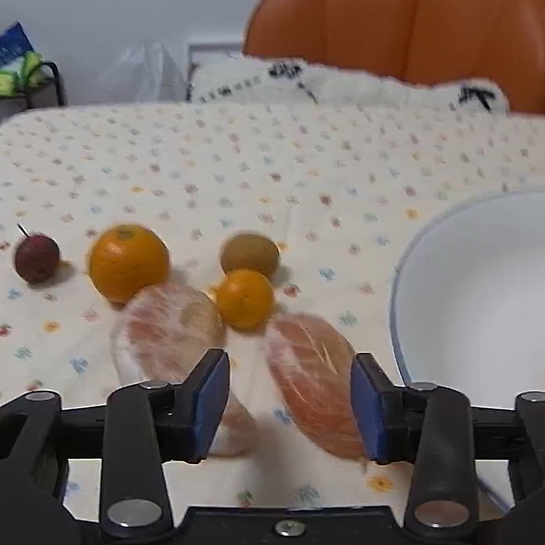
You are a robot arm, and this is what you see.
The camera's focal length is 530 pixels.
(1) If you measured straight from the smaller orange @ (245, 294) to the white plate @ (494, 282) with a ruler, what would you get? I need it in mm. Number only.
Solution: 111
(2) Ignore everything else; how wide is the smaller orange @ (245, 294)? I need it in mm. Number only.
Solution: 25
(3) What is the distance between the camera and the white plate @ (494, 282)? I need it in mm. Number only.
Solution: 223
